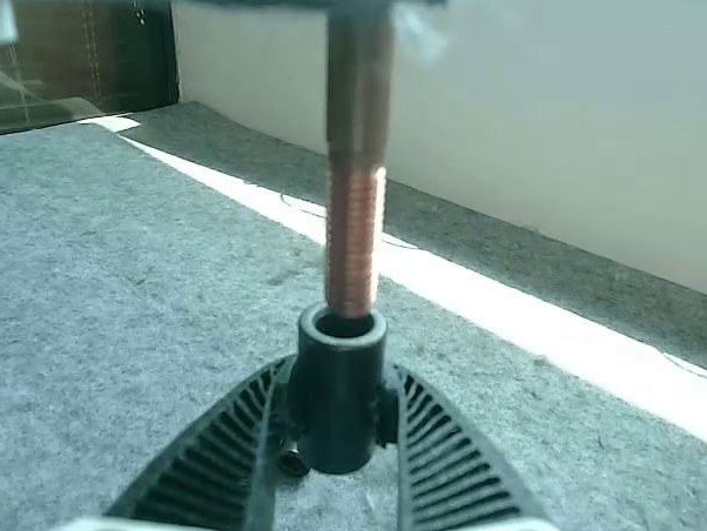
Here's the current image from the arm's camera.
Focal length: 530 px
What's the z-distance of the black sleeve at column 341, row 394 from the camera, in centimetres? Tell me briefly. About 11.0 centimeters from the camera.
For my depth test, please say which of the surface at column 558, row 443 and the surface at column 215, row 277 is the farther object. Answer in a sentence. The surface at column 215, row 277 is the farther one.
Could you estimate how far the surface at column 451, row 64 is from the camera, in centimetres? Tell me briefly. Maybe 48.3 centimeters.
How far are the black sleeve at column 341, row 394 and the surface at column 59, row 177 from each other, in centimetres? Answer in a sentence. It's about 50.2 centimeters.
Which sits in front relative to the camera, the surface at column 100, row 288 or the surface at column 418, row 216? Tell me briefly. Going with the surface at column 100, row 288.
I'd like the distance from the camera to the surface at column 59, row 177. (Unit: centimetres) Tell me briefly. 51.4 centimeters, roughly.
Length of the straight line joining the surface at column 451, row 64 and the surface at column 418, row 216, in centimetres? Tell me briefly. Around 14.1 centimeters, point to point.
